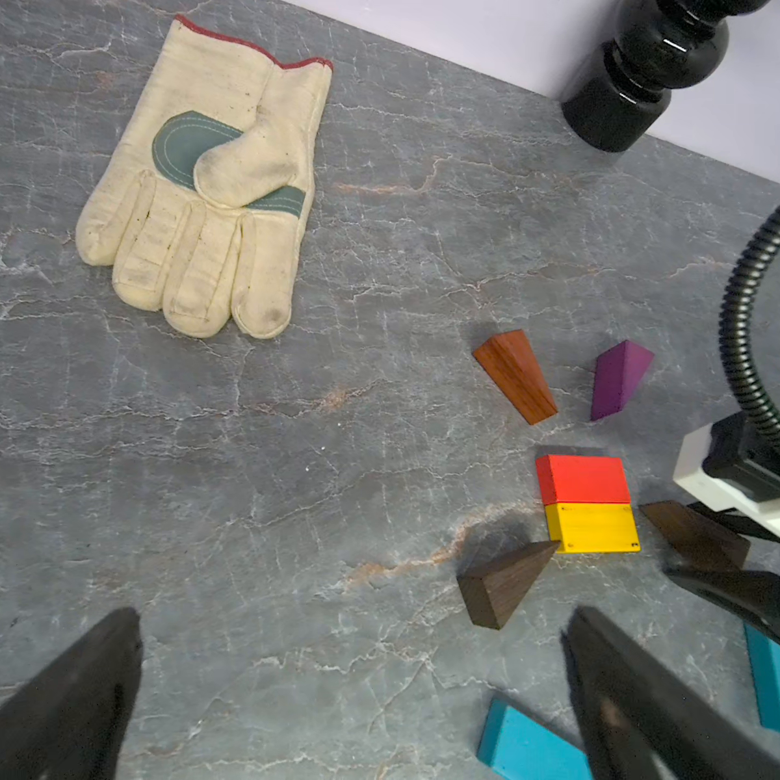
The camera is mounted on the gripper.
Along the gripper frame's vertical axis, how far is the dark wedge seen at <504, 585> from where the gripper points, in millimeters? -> Move the gripper 113 millimeters down.
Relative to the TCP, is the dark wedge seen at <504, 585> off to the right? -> Yes
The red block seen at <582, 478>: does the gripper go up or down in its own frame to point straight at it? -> It's down in the gripper's frame.
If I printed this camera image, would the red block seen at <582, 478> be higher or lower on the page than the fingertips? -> The red block seen at <582, 478> is higher in the camera image.
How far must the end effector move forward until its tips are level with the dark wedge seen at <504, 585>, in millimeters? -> 106 millimeters more.
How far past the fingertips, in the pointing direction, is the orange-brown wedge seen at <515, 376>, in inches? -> Estimated 8.3 inches.
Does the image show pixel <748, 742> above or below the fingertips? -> In the image, pixel <748, 742> is below the fingertips.
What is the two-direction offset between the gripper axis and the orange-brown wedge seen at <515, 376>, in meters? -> Shift 0.119 meters right and 0.044 meters down.
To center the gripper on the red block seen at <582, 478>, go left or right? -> Right!
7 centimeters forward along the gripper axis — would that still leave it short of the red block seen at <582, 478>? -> Yes
